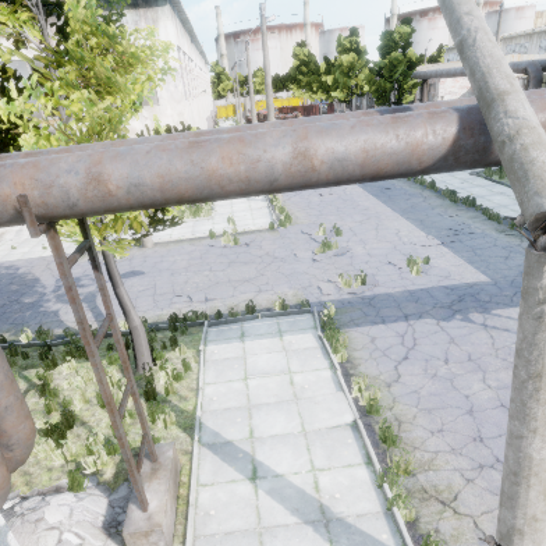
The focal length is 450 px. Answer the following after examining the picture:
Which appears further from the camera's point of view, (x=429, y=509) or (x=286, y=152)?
(x=429, y=509)

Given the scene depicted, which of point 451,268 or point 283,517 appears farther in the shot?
point 451,268

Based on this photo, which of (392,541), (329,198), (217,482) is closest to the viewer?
(392,541)

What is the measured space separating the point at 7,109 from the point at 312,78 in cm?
6689

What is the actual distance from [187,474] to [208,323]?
217 inches

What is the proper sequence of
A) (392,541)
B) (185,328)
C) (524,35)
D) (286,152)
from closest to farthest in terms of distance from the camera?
(286,152) → (392,541) → (185,328) → (524,35)

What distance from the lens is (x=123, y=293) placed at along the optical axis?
32.7 feet

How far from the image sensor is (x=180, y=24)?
96.7 ft

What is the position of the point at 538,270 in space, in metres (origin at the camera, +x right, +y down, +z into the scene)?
(2.03, 0.01, 3.52)

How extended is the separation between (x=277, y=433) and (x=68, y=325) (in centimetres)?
843

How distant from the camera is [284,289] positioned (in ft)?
47.5

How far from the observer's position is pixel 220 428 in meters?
8.39

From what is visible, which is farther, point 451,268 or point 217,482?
point 451,268

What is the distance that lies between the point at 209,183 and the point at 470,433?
6.51 m

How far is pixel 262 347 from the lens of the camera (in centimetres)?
1116

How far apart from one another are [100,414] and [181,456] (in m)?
2.47

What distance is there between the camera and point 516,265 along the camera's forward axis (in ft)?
47.7

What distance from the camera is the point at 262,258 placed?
17.4 m

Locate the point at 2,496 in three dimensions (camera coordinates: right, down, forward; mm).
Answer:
(-3642, 2995, 5492)

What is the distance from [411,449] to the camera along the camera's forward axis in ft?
24.5

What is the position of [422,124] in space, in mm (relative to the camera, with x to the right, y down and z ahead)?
(1350, -1304, 4341)

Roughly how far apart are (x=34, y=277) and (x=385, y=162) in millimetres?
17271

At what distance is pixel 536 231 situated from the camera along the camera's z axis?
356 cm
